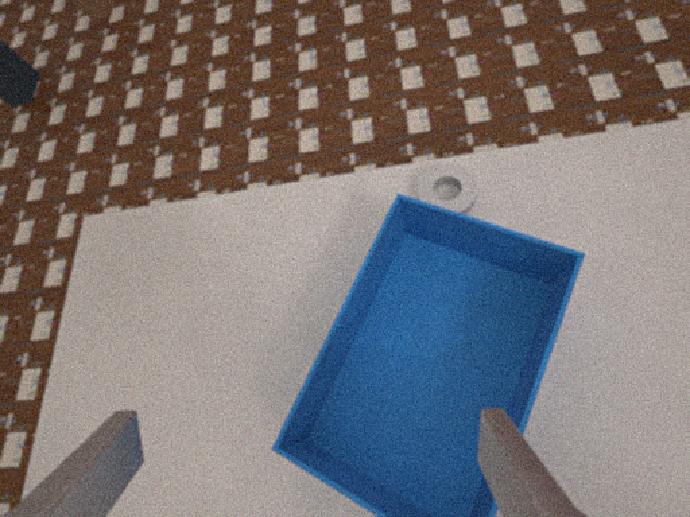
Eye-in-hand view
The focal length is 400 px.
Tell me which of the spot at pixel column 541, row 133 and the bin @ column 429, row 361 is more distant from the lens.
The farther one is the spot at pixel column 541, row 133.
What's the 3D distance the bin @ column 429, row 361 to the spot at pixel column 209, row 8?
It's about 2419 mm.
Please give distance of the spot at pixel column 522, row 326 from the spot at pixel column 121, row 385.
Close to 449 mm.
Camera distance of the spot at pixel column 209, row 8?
2147 mm.
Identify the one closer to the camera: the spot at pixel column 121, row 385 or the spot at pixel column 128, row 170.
The spot at pixel column 121, row 385, it seems.
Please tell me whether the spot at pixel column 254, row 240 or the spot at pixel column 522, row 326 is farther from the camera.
The spot at pixel column 254, row 240 is the more distant one.
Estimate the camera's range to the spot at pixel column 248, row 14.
About 2062 mm.
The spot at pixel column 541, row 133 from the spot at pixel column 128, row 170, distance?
Approximately 1771 mm.
